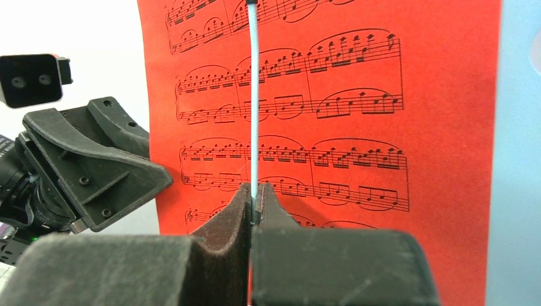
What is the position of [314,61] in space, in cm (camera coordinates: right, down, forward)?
(2.0, -4.4, 12.9)

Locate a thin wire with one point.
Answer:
(254, 95)

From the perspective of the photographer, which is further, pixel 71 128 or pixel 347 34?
pixel 71 128

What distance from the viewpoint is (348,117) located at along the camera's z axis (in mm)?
127

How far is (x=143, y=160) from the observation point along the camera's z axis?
7.56 inches

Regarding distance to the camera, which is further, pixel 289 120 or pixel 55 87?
pixel 55 87

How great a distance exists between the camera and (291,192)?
0.519 feet

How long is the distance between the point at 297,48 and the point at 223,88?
60mm

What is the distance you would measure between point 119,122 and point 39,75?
0.233 ft

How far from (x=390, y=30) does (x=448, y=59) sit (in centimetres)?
2.4

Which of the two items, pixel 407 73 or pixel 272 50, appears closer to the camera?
pixel 407 73

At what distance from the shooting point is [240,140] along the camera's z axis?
17.5cm

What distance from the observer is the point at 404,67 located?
0.360 feet

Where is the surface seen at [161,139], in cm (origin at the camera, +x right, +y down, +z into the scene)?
(-8.2, -1.2, 20.7)

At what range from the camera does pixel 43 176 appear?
20.8 cm

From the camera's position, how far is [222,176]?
0.19m

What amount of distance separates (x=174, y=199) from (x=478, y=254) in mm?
184

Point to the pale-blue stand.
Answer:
[519,160]

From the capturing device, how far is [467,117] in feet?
0.34
